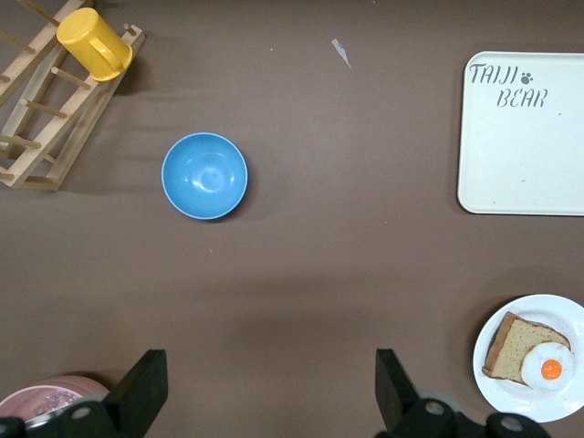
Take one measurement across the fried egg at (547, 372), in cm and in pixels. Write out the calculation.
True size ≈ 8.2 cm
Opposite edges: (547, 342), (547, 391)
Size in pixels = 391 − 342 = 49 px
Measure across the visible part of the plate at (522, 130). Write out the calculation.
True size ≈ 26.6 cm
Opposite edges: (521, 53), (521, 213)
Size in pixels = 213 − 53 = 160 px
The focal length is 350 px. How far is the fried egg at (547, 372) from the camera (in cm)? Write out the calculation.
Distance from the camera = focal length × true size / size in pixels = 350 × 8.2 / 49 = 58.6 cm
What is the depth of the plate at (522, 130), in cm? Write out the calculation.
Distance from the camera = focal length × true size / size in pixels = 350 × 26.6 / 160 = 58.2 cm
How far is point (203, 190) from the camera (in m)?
0.59
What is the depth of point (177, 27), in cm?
58.2
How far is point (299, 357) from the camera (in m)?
0.62
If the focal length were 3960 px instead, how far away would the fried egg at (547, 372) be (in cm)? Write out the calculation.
Distance from the camera = focal length × true size / size in pixels = 3960 × 8.2 / 49 = 662.7 cm
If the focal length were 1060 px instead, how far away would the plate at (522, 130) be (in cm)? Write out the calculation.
Distance from the camera = focal length × true size / size in pixels = 1060 × 26.6 / 160 = 176.2 cm
